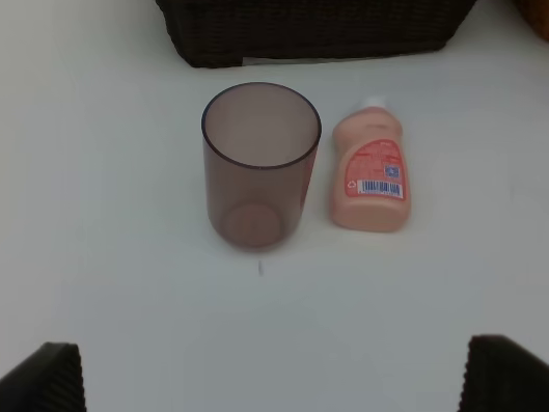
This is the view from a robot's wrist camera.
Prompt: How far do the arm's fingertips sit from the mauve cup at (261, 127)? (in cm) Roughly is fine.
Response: 26 cm

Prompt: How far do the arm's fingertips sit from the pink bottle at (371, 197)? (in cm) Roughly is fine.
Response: 30 cm

